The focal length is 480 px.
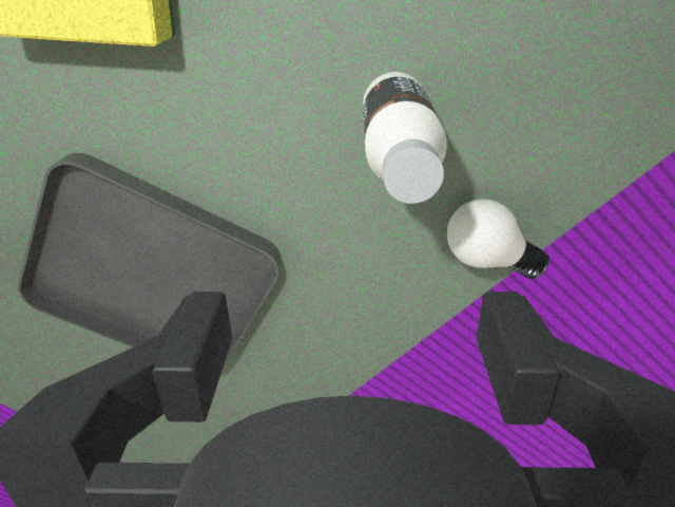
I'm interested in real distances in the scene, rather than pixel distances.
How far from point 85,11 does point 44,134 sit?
12.4 centimetres

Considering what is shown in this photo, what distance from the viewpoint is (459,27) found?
326mm

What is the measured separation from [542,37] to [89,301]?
438 mm

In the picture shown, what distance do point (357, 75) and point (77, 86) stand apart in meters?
0.204

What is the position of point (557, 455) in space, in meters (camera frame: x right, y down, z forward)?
(0.916, 0.842, 2.018)

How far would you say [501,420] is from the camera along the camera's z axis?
1.912 metres

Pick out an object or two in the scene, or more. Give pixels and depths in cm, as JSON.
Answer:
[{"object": "tray", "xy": [135, 255], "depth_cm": 42.7}, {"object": "bottle", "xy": [403, 137], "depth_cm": 25.1}, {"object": "bulb", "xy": [494, 240], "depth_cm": 35.3}]

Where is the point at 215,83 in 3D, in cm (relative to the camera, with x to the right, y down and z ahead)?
(-8.8, -12.2, 35.0)

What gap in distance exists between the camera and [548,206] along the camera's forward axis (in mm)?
395

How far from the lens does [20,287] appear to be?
1.409 ft

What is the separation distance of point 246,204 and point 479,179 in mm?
190

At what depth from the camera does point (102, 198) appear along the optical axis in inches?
15.67

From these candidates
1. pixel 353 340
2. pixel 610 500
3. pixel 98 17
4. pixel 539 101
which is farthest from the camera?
pixel 353 340

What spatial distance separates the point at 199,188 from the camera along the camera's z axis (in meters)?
0.395

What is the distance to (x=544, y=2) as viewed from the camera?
317 mm

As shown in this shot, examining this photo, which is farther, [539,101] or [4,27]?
[539,101]

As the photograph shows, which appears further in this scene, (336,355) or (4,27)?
(336,355)

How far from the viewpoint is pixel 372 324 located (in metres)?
0.466
